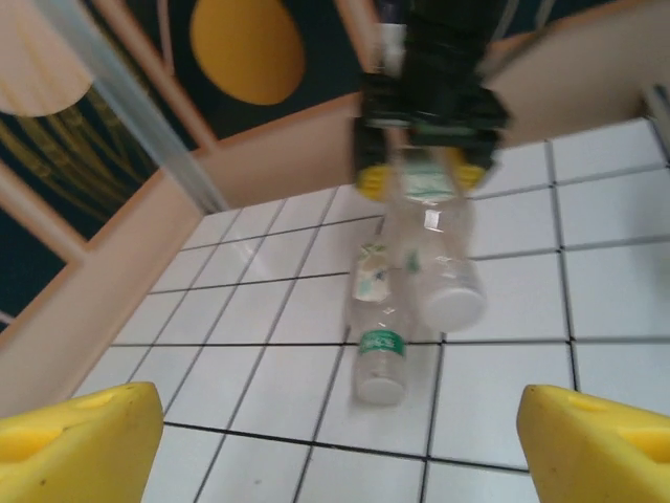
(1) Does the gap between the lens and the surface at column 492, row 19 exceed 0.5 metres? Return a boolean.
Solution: False
